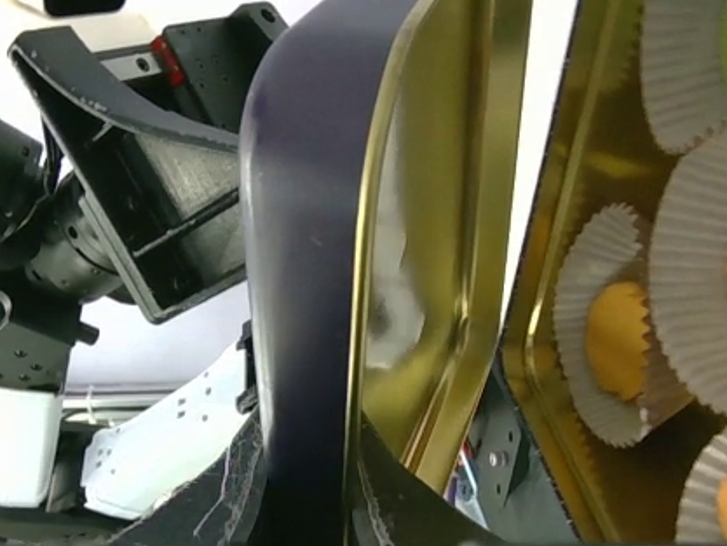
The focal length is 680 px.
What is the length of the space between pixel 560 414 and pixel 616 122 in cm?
10.3

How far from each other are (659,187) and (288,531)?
7.25 inches

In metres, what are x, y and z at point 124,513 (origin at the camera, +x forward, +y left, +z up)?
(0.477, 0.175, -0.176)

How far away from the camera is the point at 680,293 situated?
0.196m

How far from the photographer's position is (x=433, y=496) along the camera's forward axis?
0.090 m

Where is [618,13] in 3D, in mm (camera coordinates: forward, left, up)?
(208, -74, 75)

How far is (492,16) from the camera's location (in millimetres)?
211

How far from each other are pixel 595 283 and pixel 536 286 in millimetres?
21

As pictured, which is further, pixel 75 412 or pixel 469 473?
pixel 75 412

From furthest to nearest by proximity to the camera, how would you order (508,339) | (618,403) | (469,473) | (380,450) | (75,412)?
(75,412)
(469,473)
(508,339)
(618,403)
(380,450)

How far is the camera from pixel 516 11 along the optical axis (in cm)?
21.4

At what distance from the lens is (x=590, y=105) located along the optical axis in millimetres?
222

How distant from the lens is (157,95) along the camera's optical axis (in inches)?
10.80

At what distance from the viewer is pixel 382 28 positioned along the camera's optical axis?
80 mm

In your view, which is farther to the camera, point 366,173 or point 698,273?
point 698,273

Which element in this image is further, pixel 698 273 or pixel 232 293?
pixel 232 293

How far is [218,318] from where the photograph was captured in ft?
2.554

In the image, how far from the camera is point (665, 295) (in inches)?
7.80

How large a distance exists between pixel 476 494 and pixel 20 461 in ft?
0.968

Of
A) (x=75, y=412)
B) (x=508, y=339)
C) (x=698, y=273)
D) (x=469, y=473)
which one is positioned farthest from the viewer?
(x=75, y=412)

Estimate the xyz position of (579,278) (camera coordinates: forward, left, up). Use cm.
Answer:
(24.7, -7.6, -0.2)

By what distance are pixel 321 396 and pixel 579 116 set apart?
6.77 inches

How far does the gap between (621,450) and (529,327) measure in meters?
0.058
